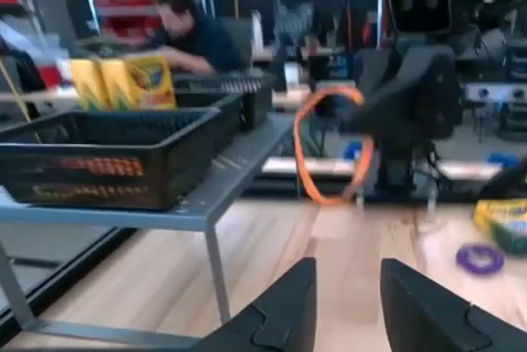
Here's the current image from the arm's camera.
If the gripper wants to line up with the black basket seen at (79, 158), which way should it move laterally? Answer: left
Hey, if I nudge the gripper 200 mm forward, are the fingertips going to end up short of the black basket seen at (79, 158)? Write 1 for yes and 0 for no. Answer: 0
